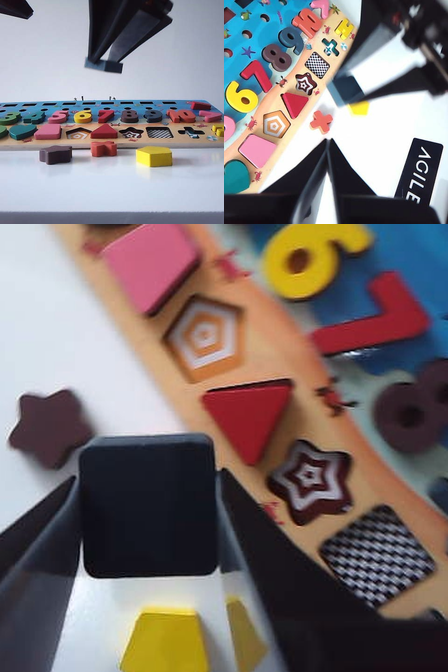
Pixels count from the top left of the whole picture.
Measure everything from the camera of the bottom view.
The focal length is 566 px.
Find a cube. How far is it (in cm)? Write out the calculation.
Position in the image: (149, 505)
Edge pixels: (145, 436), (151, 576)
Apparent size = √((151 - 145)² + (576 - 436)²) = 140 px
True size ≈ 2.9 cm
Depth = focal length · true size / apparent size = 566 · 2.9 / 140 = 11.7 cm
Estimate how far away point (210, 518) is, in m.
0.12
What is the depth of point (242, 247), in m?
0.24
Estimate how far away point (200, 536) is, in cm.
11.7
